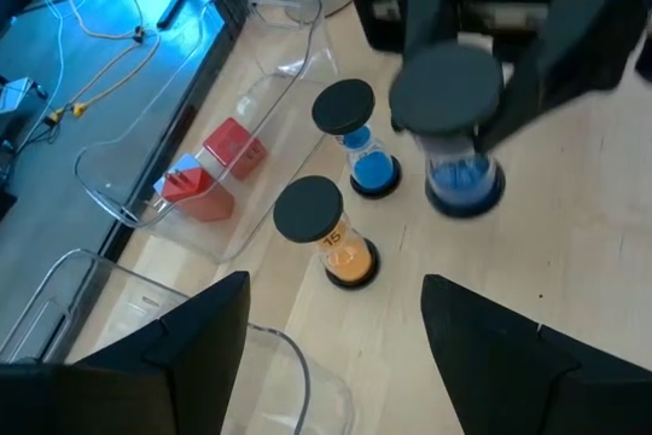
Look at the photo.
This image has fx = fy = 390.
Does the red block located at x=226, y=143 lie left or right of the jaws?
Left

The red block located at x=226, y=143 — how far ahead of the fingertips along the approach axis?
32.8 centimeters

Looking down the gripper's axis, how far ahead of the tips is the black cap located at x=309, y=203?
14.1 centimeters

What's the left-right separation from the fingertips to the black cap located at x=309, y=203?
0.3 centimeters left

